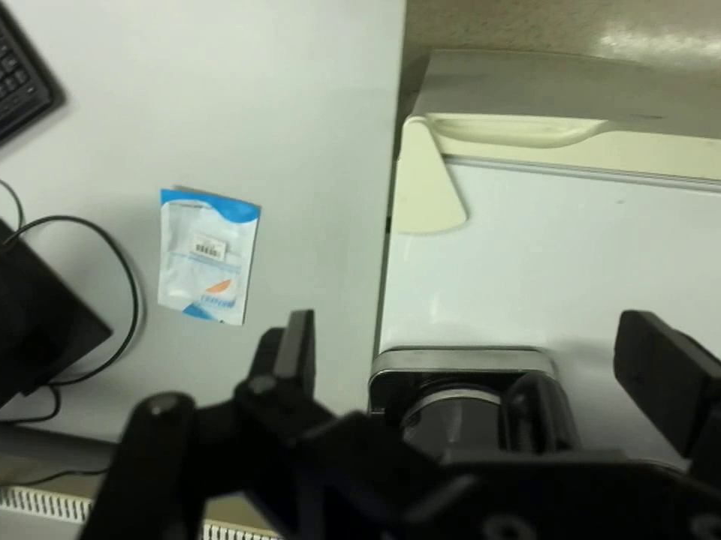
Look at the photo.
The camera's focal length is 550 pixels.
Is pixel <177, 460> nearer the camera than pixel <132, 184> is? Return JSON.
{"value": true}

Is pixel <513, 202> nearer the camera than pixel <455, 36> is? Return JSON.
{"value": true}

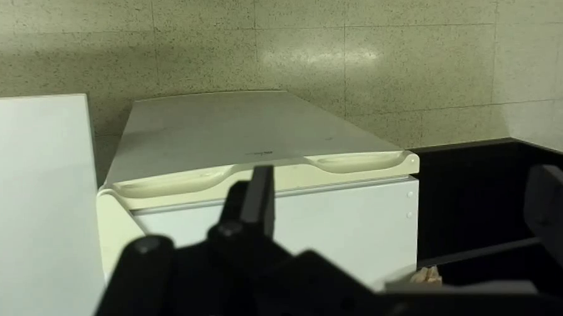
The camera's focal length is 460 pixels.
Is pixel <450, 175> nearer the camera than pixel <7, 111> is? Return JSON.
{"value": false}

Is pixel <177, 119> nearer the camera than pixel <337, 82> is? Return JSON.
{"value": true}

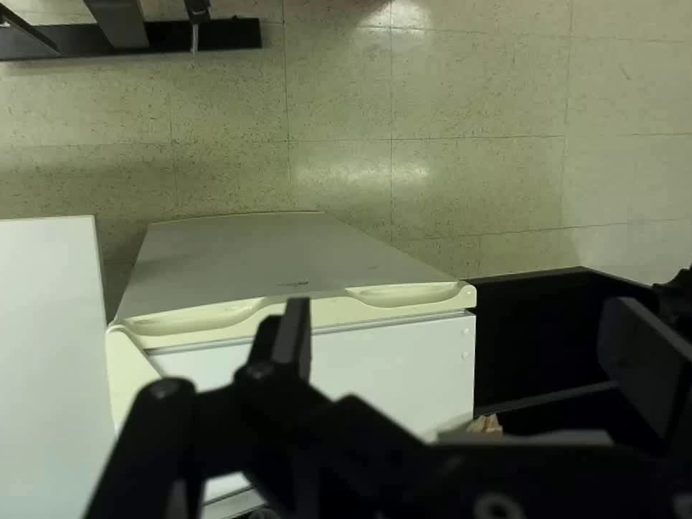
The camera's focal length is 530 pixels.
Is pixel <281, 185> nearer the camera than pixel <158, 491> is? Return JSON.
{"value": false}

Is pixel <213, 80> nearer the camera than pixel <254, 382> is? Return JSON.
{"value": false}

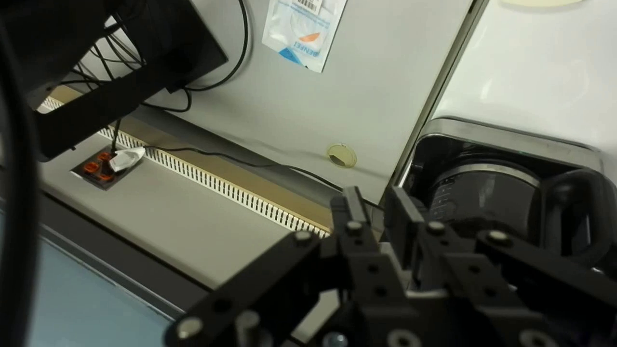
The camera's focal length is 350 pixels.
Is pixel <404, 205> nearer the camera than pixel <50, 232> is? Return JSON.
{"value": true}

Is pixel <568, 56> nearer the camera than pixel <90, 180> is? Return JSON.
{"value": true}

